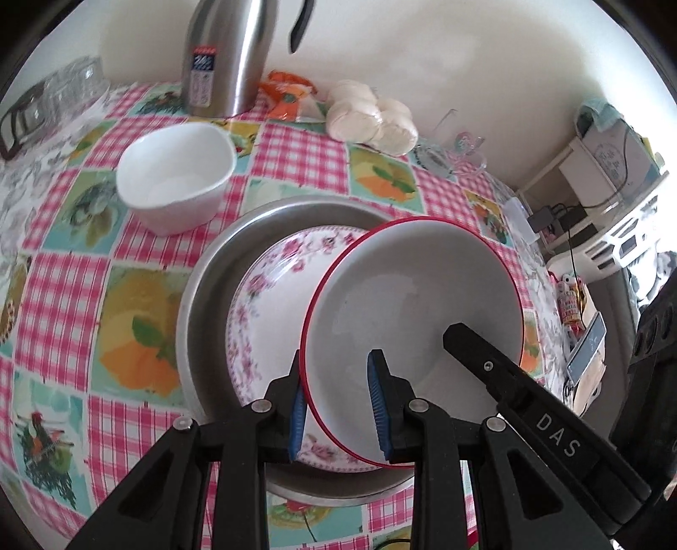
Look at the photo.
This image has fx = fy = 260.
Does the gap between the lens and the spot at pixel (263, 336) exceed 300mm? no
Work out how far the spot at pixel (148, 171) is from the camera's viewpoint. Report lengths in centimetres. 19.1cm
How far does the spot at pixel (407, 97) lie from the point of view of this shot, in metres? 0.418m
